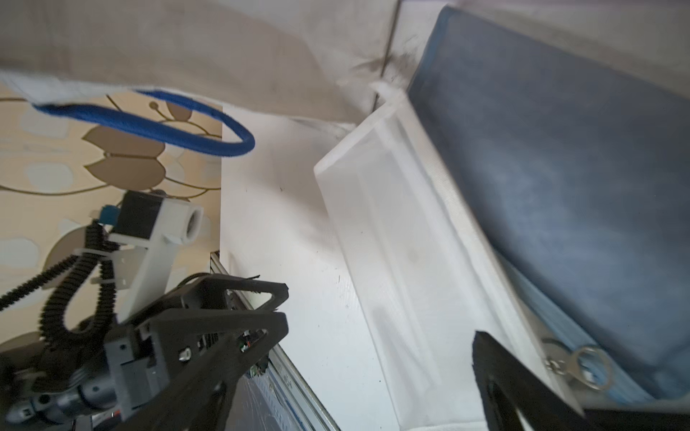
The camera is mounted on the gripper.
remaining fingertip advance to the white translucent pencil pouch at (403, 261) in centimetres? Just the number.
12.1
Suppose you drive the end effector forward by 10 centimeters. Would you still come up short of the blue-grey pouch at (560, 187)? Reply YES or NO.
NO
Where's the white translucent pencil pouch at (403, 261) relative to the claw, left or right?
right
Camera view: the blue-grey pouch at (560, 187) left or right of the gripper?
right
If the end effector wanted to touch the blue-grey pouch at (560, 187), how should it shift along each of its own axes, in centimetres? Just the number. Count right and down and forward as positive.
[12.3, -3.6, 7.3]
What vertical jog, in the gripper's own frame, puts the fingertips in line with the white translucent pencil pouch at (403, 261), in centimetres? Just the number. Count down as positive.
5.2
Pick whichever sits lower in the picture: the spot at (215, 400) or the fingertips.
the spot at (215, 400)
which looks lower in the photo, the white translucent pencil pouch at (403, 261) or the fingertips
the fingertips
